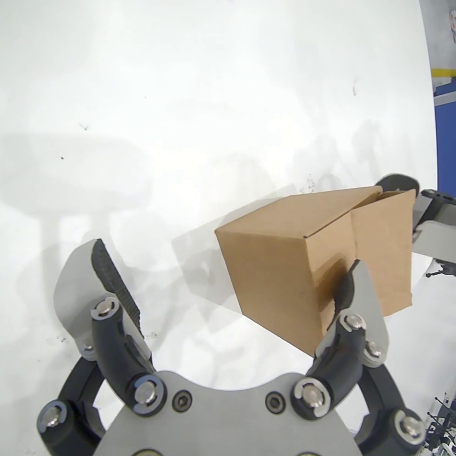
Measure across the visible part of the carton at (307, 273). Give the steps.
Physical size ≈ 12.0 cm
Endpoints: (236, 297), (411, 239)
Size in pixels = √((411 − 236)² + (297 − 239)²) = 184 px
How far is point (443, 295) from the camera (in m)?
3.123
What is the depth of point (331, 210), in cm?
11.9
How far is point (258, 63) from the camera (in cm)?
16.5
